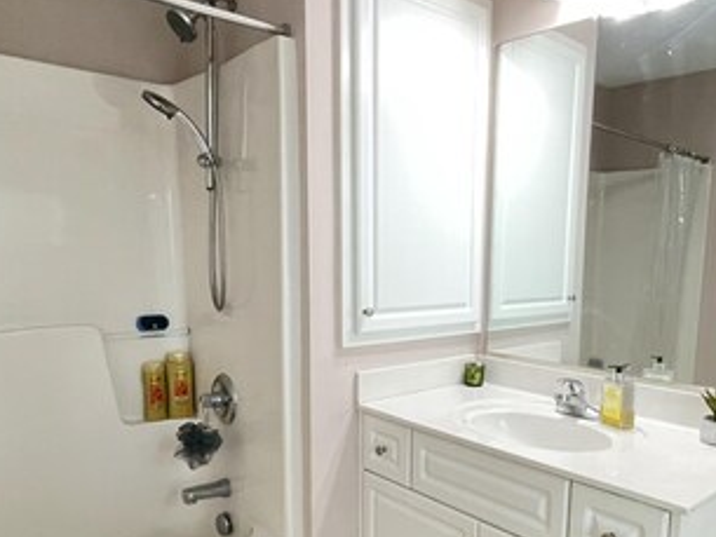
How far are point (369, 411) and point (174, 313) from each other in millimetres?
895

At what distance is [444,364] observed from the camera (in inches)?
78.0

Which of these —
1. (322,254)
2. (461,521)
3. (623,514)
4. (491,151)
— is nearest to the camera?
(623,514)

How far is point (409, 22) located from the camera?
1865 millimetres

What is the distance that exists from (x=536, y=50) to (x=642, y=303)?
34.2 inches

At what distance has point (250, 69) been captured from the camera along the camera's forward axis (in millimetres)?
1852

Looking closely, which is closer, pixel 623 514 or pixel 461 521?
pixel 623 514

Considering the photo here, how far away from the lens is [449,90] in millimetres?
1952

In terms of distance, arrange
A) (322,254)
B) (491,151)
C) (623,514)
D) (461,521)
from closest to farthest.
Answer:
(623,514) → (461,521) → (322,254) → (491,151)

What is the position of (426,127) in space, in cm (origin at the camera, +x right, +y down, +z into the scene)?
(22, -41, 190)

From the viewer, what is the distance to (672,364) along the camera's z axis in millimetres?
1548

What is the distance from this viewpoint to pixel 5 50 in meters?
2.07

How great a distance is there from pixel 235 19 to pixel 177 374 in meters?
1.18

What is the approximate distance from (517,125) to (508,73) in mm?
168

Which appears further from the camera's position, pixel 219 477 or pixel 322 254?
pixel 219 477

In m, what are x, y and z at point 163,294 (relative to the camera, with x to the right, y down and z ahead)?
(-0.68, 0.11, 2.23)

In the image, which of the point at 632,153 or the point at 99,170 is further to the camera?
the point at 99,170

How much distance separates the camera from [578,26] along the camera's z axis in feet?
6.03

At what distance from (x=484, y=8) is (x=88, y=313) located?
5.38 feet

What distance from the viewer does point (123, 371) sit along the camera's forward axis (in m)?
2.14

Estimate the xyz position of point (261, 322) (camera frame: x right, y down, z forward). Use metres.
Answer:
(-0.27, 0.17, 1.80)

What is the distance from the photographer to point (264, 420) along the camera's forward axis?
1794mm

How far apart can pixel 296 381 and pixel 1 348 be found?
35.9 inches
